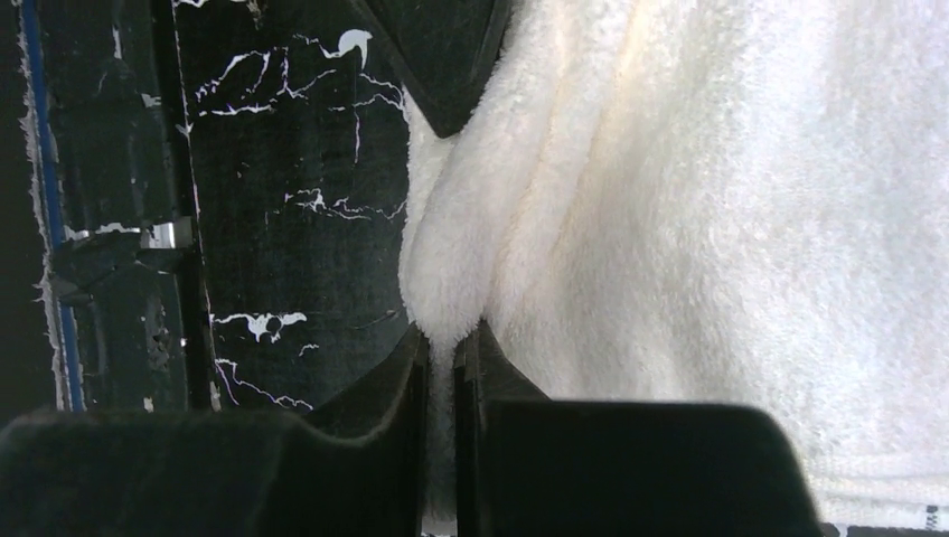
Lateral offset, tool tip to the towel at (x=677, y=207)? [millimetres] right: 60 mm
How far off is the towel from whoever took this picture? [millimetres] 124 mm
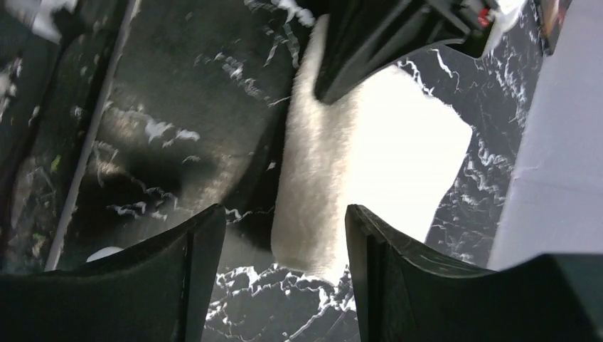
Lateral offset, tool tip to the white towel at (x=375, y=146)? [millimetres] right: 66 mm
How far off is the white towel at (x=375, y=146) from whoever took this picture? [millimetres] 234 mm
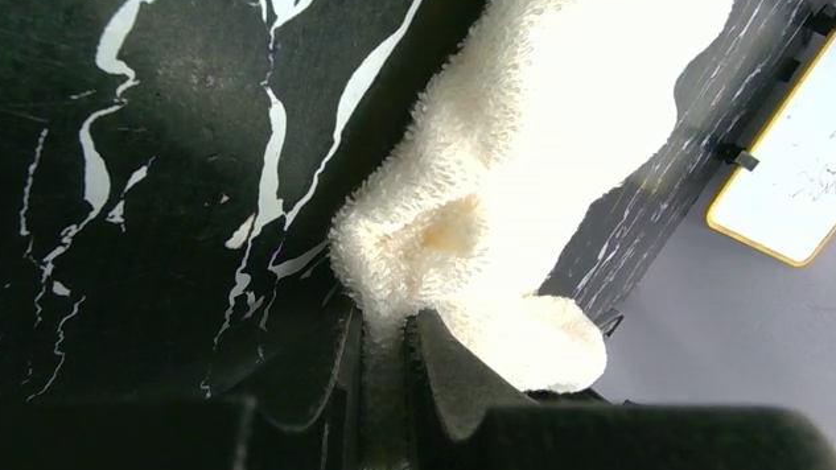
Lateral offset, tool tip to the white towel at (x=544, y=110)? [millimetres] right: 33 mm
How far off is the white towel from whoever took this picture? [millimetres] 118 mm
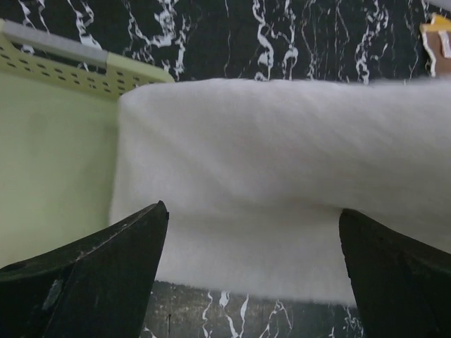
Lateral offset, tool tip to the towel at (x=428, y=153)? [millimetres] right: 70 mm
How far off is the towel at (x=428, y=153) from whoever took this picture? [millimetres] 119 mm
